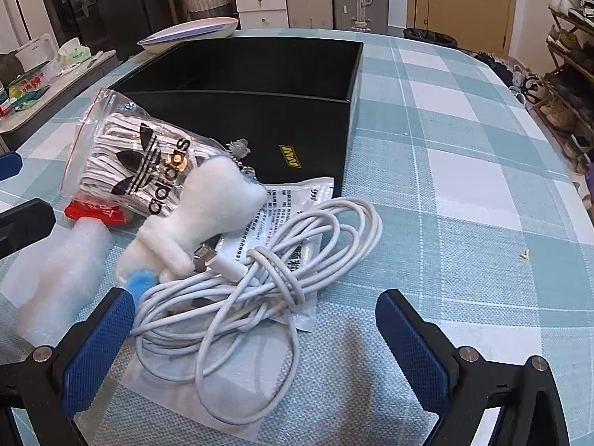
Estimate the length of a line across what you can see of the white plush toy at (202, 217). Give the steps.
Physical size ~ 6.5 cm
Edges: (152, 274), (242, 172)
Size in the image = sqrt((242 - 152)**2 + (274 - 172)**2) = 136 px
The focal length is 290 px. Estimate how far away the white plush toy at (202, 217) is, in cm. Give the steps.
Depth = focal length * physical size / size in the image = 290 * 6.5 / 136 = 13.9 cm
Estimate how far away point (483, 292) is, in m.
0.126
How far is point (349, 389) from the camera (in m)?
0.110
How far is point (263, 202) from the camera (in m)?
0.146
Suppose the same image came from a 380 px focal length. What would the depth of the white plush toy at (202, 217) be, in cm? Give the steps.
Depth = focal length * physical size / size in the image = 380 * 6.5 / 136 = 18.2 cm
